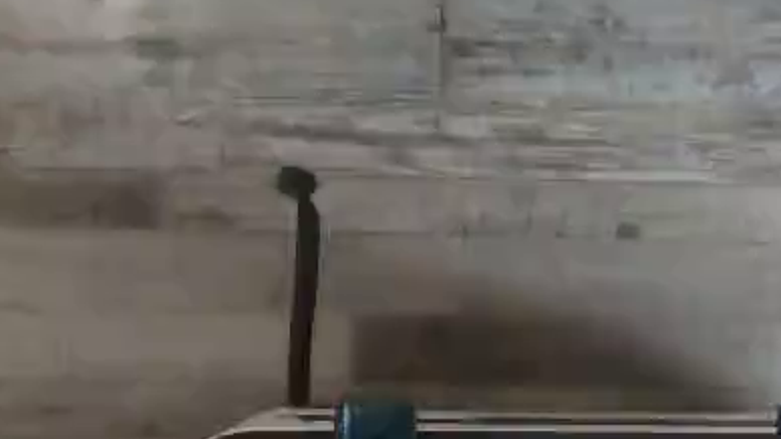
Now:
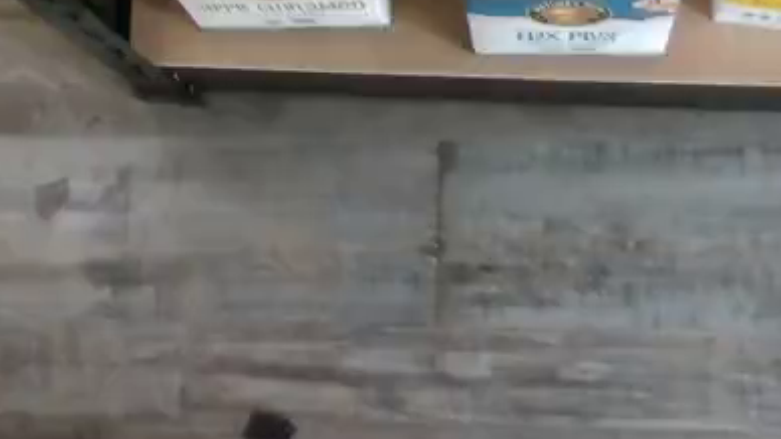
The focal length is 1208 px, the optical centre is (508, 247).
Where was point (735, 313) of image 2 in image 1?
[699, 81]
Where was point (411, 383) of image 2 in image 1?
[419, 142]
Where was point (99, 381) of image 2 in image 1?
[148, 140]
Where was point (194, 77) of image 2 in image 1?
out of view
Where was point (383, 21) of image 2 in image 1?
out of view
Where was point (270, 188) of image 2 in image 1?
out of view
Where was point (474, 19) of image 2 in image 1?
out of view
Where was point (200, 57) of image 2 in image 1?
out of view
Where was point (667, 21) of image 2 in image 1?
out of view
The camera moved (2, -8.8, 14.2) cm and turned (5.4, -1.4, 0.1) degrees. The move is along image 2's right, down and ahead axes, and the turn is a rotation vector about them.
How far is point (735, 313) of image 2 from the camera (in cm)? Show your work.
Same point in image 1: (699, 81)
Lens distortion: small
Corrected for the turn = (699, 81) rotated by (-5.4, 1.4, -0.1) degrees = (727, 195)
Shift in y = 195 − 313 = -118 px
Pixels from centre = 195 − 247 = -52 px
Depth = (focal length × move down − pixels from centre × move ahead) ÷ shift = (1208 × (-8.8) − (-52) × 14.2) ÷ (-118) = (-10630.4 − (-738.4)) ÷ (-118) = -9892 ÷ (-118) = 83.8 cm
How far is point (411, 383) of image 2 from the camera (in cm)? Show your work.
Same point in image 1: (419, 142)
Lens distortion: small
Corrected for the turn = (419, 142) rotated by (-5.4, 1.4, -0.1) degrees = (449, 256)
Shift in y = 256 − 383 = -127 px
Pixels from centre = 256 − 247 = 9 px
Depth = (focal length × move down − pixels from centre × move ahead) ÷ shift = (1208 × (-8.8) − 9 × 14.2) ÷ (-127) = (-10630.4 − 127.8) ÷ (-127) = -10758.2 ÷ (-127) = 84.7 cm
